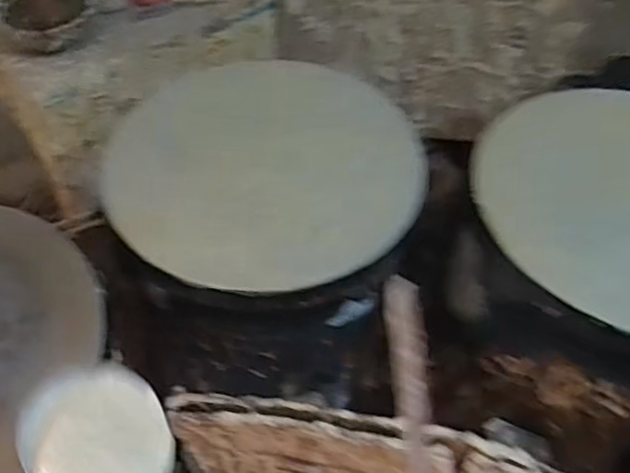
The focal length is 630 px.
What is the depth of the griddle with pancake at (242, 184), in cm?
77.0
